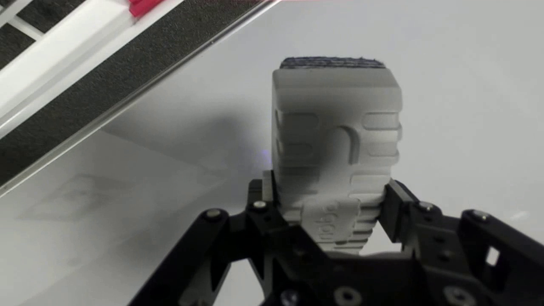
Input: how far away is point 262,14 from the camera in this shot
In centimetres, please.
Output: About 49.3 centimetres from the camera.
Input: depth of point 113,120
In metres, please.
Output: Around 0.526 metres.
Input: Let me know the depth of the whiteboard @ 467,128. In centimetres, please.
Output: Somewhere near 50.3 centimetres.
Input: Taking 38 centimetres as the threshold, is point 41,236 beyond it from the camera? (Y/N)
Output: Y.
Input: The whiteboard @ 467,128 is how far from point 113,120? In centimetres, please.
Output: They're about 62.5 centimetres apart.
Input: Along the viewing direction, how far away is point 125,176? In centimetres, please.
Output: It's about 53.1 centimetres away.
